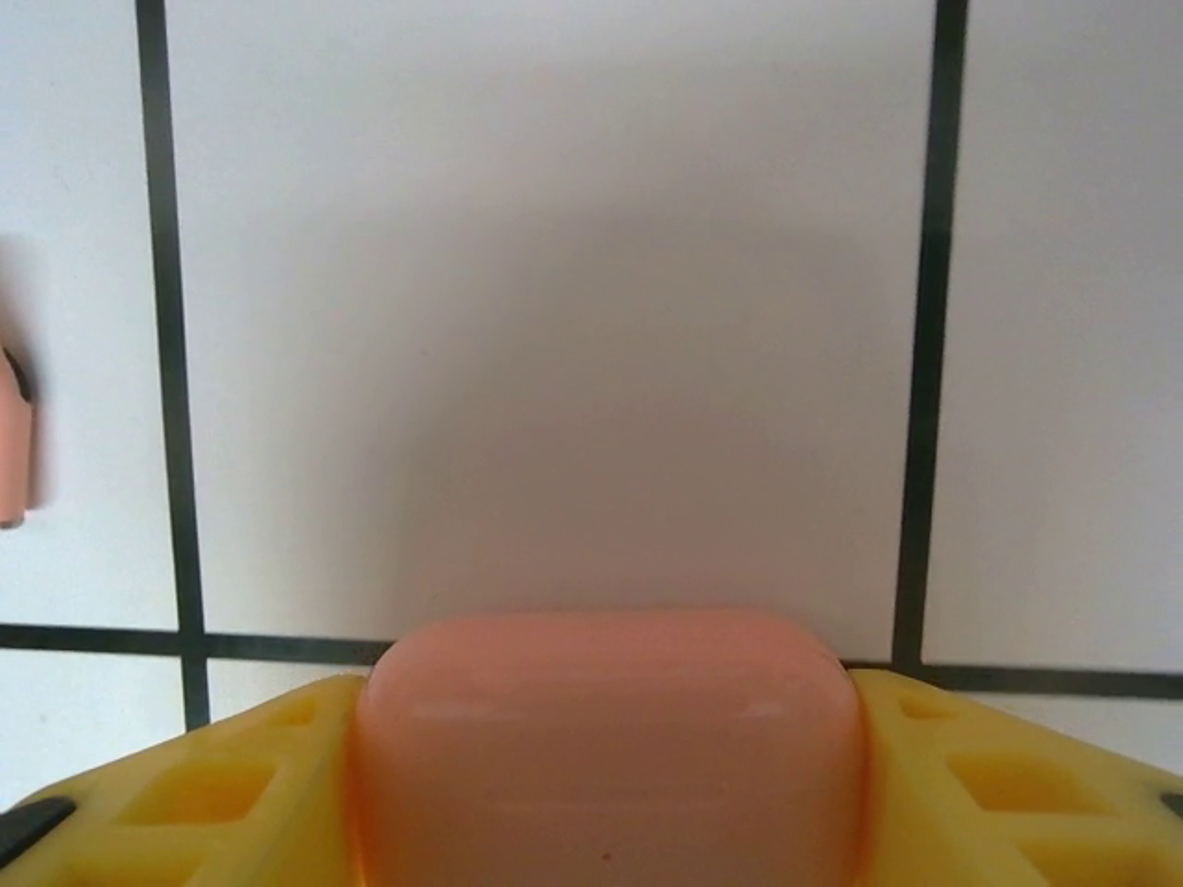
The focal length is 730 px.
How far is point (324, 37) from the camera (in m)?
0.091
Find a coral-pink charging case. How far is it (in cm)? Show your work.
Pixel: (668, 747)
Opposite edges: (355, 748), (860, 748)
Apparent span = 860 - 355 = 505 px
True span ≈ 5.5 cm
Depth = focal length * true span / apparent span = 730 * 5.5 / 505 = 8.0 cm
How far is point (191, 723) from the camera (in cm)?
10.6
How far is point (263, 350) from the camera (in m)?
0.098
